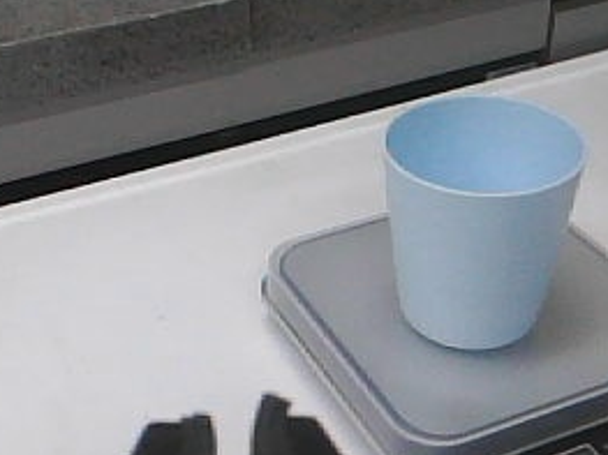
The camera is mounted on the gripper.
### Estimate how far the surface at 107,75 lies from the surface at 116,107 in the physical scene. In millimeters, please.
I get 30 millimeters.

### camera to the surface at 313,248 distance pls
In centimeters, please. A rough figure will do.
The depth is 52 centimeters.

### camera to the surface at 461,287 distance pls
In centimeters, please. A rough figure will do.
It's 44 centimeters away.

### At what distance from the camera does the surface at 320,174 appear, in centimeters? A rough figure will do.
It's roughly 65 centimeters from the lens.

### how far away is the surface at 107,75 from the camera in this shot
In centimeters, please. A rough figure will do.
Looks like 61 centimeters.

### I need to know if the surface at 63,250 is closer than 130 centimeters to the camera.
Yes

